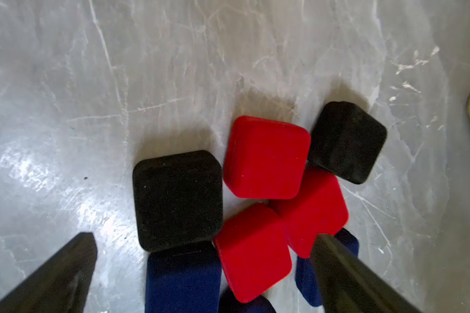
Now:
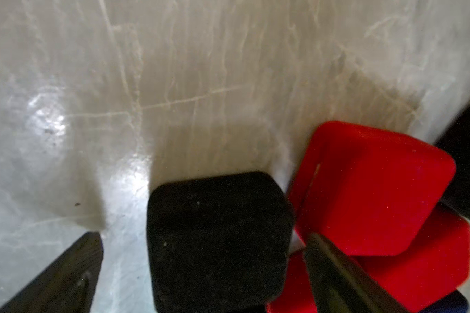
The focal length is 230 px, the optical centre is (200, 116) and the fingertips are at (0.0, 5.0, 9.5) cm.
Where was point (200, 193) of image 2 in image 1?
[165, 160]
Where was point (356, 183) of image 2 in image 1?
[254, 147]
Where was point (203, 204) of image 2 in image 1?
[167, 164]
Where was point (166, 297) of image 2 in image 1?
[146, 228]
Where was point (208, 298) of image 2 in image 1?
[173, 230]
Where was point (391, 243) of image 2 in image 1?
[286, 189]
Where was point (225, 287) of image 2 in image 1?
[184, 220]
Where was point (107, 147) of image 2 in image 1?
[106, 137]
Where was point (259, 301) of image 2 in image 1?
[207, 233]
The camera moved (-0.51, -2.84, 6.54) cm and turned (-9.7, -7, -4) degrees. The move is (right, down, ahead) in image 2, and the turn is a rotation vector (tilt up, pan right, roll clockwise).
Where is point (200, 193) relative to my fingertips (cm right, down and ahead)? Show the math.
In image 1: (165, 160)
Lens distortion: small
Corrected for the turn = (165, 160) rotated by (9.7, 7, 4) degrees = (192, 119)
Shift in y = 119 - 193 = -74 px
Pixels from centre = 119 - 116 = 3 px
Depth = (focal length · move down - pixels from centre · move ahead) / shift = (230 · (-2.84) - 3 · 6.54) / (-74) = (-653.2 - 19.62) / (-74) = -672.82 / (-74) = 9.1 cm
Right of the camera = (x - centre x) · depth / focal length = (200 - 200) · 9.1 / 230 = 0.0 cm
Down from the camera = (y - centre y) · depth / focal length = (193 - 116) · 9.1 / 230 = 3.0 cm
Offset = (right, down, depth) - fingertips = (0.0, 3.0, 9.1) - (0.0, 5.0, 9.5) = (0.0, -2.0, -0.4) cm
Between the fingers? no
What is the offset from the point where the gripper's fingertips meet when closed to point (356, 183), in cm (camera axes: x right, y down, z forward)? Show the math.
In image 1: (254, 147)
Lens distortion: small
Corrected for the turn = (254, 147) rotated by (9.7, 7, 4) degrees = (283, 113)
Shift in x = 283 - 356 = -73 px
Pixels from centre = 283 - 200 = 83 px
Depth = (focal length · move right - pixels from centre · move ahead) / shift = (230 · (-0.51) - 83 · 6.54) / (-73) = (-117.3 - 542.82) / (-73) = -660.12 / (-73) = 9.0 cm
Right of the camera = (x - centre x) · depth / focal length = (356 - 200) · 9.0 / 230 = 6.1 cm
Down from the camera = (y - centre y) · depth / focal length = (183 - 116) · 9.0 / 230 = 2.6 cm
Offset = (right, down, depth) - fingertips = (6.1, 2.6, 9.0) - (0.0, 5.0, 9.5) = (6.1, -2.4, -0.5) cm
Between the fingers? no
